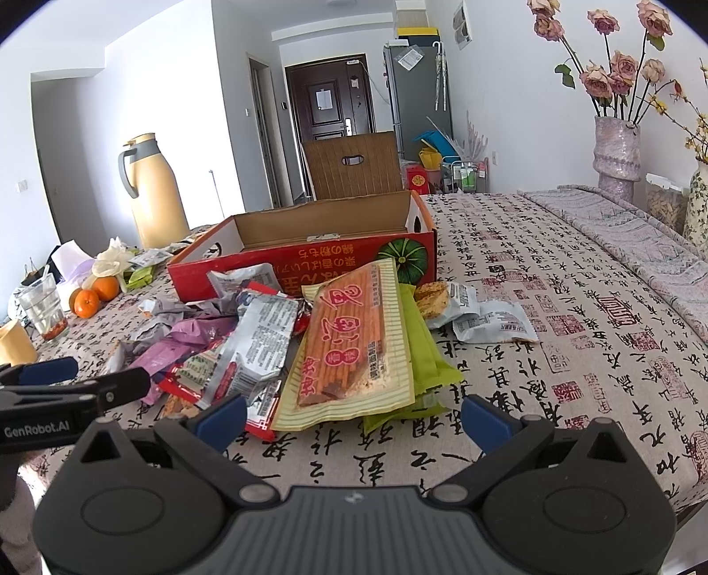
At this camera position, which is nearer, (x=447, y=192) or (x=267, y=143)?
(x=447, y=192)

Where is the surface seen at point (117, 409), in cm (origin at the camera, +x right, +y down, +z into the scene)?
(-23.2, 8.8, 25.1)

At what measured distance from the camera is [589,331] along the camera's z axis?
10.17 inches

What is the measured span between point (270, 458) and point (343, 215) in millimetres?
439

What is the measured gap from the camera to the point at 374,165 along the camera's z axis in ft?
4.152

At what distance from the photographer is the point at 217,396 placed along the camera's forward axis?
21.5 centimetres

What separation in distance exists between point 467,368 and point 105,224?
13.381ft

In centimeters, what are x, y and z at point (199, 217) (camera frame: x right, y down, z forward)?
(-150.0, -98.0, 282.1)

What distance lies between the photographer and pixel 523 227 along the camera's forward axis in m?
0.517

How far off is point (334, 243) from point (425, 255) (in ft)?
0.320

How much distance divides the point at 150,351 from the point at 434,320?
28.8 centimetres

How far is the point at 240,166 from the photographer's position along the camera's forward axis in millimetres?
2679

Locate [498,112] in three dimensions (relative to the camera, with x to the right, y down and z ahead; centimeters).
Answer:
(83.3, -120.7, 151.1)

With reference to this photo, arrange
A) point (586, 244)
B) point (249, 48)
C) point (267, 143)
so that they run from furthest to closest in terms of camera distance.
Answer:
1. point (267, 143)
2. point (249, 48)
3. point (586, 244)

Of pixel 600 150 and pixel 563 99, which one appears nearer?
pixel 600 150

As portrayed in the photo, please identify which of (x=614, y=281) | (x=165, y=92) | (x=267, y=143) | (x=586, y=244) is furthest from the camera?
(x=267, y=143)

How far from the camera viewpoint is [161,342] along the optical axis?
0.310 metres

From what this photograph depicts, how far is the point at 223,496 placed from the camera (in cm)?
5.3

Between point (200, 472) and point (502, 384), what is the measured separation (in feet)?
0.741

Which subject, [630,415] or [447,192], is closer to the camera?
[630,415]

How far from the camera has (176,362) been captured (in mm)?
273

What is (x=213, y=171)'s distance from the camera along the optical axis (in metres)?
2.582

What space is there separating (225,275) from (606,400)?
38.1 cm
